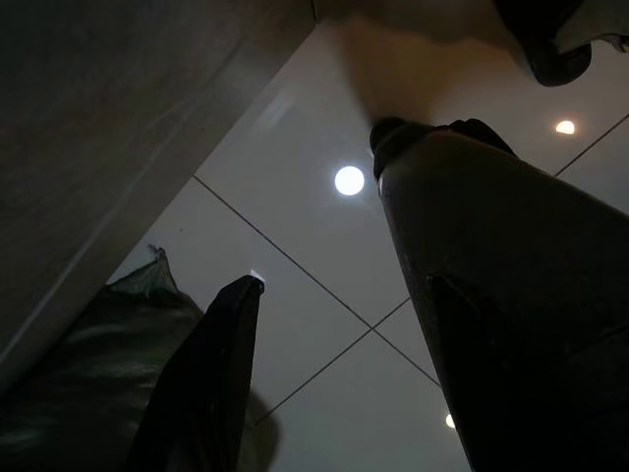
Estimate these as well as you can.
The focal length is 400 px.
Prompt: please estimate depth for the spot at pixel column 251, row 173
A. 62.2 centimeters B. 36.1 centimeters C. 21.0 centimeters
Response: A. 62.2 centimeters

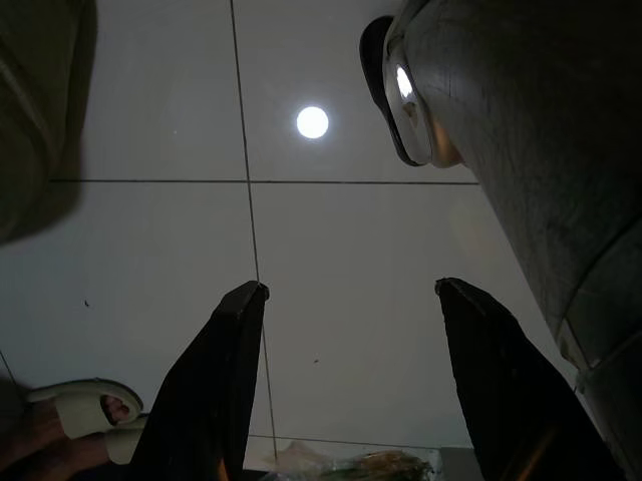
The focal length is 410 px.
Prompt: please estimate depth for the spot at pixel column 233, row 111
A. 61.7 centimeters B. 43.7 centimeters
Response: A. 61.7 centimeters

